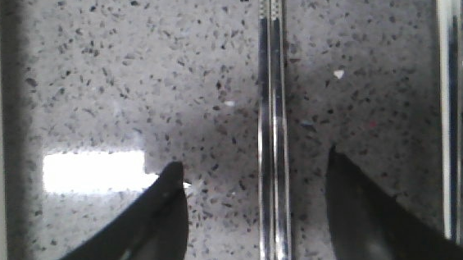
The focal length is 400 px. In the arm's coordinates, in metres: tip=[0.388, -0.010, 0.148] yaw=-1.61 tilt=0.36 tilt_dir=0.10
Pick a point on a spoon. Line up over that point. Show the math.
Spoon: at (448, 53)
Spot straight below the gripper: (263, 164)
Gap right in the picture ≈ 0.066 m
Gap up in the picture ≈ 0.040 m
Picture right, in the arm's axes = (cos(yaw), sin(yaw)) = (cos(-1.61), sin(-1.61)) = (-0.039, -0.999)
Picture up, in the arm's axes = (-sin(yaw), cos(yaw)) = (0.999, -0.039)
Move = gap right × picture right + gap up × picture up = 0.066 × (-0.039, -0.999) + 0.040 × (0.999, -0.039) = (0.037, -0.067) m
New position = tip + move = (0.388, -0.010) + (0.037, -0.067) = (0.425, -0.077) m
Length of the move = √(0.037² + (-0.067)²) = 0.077 m
Lined up before the move (within 0.02 m)? 0.077 ≥ 0.02, so no
